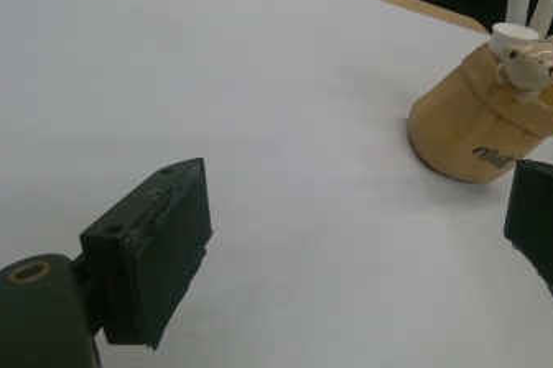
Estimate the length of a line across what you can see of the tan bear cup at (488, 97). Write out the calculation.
Physical span ≈ 7.3 cm
Opposite edges: (462, 64), (531, 150)
Span in the image = √((531 - 462)² + (150 - 64)²) = 110 px
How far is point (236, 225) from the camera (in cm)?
15.6
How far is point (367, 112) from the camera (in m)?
0.263
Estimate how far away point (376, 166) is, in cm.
22.8
